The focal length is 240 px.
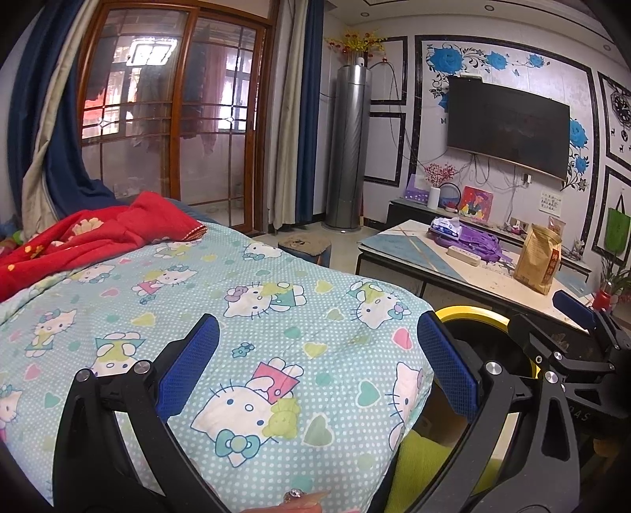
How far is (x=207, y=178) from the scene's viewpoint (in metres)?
1.86

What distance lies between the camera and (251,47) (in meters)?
1.62

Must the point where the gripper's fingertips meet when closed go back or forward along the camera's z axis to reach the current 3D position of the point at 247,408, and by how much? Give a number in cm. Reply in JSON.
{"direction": "forward", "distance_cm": 4.8}

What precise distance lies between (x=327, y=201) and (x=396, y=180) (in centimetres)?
77.2

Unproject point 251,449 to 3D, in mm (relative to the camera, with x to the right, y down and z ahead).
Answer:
(-50, 156, 140)

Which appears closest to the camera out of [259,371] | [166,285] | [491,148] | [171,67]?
[259,371]

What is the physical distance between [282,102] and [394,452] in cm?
231.7

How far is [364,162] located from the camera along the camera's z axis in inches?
93.77

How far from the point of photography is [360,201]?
2.55 metres

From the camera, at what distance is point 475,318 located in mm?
432

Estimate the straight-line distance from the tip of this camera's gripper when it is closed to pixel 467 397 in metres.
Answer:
0.09

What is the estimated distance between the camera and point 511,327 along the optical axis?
0.393ft

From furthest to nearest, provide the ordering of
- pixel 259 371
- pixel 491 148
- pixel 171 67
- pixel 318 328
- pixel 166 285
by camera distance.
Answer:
1. pixel 491 148
2. pixel 171 67
3. pixel 166 285
4. pixel 318 328
5. pixel 259 371

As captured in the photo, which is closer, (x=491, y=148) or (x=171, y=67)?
(x=171, y=67)

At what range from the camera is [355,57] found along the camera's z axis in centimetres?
200.4

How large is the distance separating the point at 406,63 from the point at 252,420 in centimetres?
293.1

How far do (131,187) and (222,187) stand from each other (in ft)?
2.74

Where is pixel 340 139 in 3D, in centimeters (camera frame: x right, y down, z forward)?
(26.0, -113.2, 225.5)

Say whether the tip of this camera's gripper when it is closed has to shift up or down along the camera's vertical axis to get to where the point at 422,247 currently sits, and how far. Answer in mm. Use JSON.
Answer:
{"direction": "up", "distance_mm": 55}

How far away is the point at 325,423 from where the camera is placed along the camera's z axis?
0.17 metres

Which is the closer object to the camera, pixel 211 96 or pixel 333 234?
pixel 211 96

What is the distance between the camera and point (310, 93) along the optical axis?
1912mm

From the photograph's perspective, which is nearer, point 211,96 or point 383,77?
point 211,96

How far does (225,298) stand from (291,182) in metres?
1.92

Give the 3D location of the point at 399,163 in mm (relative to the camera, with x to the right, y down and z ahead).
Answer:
(880, -917, 2309)

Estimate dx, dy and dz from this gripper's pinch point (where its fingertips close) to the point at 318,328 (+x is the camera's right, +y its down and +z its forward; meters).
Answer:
(0.005, 0.063, 0.170)

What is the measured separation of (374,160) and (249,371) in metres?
2.61
